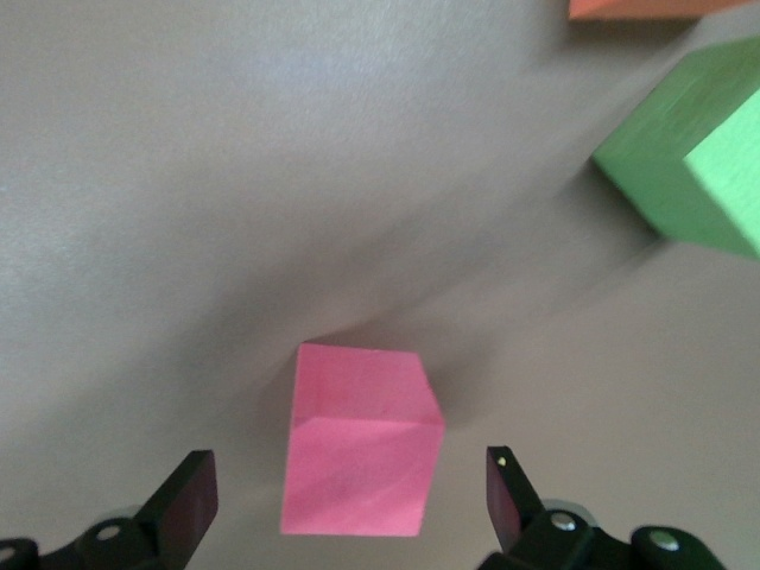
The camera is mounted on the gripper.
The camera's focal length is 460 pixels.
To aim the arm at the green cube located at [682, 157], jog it 5 inches right and 4 inches up.
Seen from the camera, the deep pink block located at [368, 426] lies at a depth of 7 inches.
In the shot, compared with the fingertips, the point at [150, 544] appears lower.
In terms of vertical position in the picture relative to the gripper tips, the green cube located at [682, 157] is further up.
